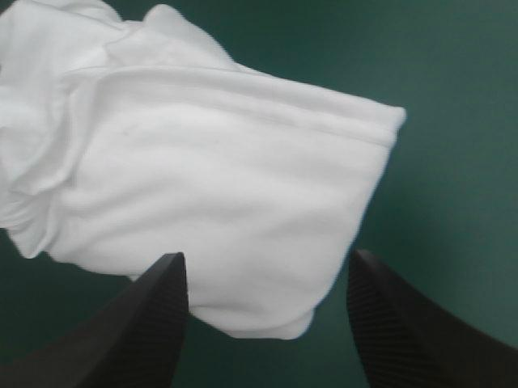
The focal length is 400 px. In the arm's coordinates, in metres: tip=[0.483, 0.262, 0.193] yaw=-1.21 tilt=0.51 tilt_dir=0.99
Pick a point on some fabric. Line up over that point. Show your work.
Fabric: pixel (148, 147)
Spot straight below the gripper: (315, 245)
Error right in the image ≈ -0.093 m
Error up in the image ≈ 0.050 m
Image right, in the arm's axes = (cos(yaw), sin(yaw)) = (cos(-1.21), sin(-1.21)) = (0.353, -0.936)
Image up, in the arm's axes = (-sin(yaw), cos(yaw)) = (0.936, 0.353)
Move = error right × image right + error up × image up = -0.093 × (0.353, -0.936) + 0.050 × (0.936, 0.353) = (0.014, 0.105) m
Target = tip + move = (0.483, 0.262) + (0.014, 0.105) = (0.497, 0.367) m
Distance to move = √(0.014² + 0.105²) = 0.106 m
Lined up before moving (within 0.02 m)? 0.106 ≥ 0.02, so no
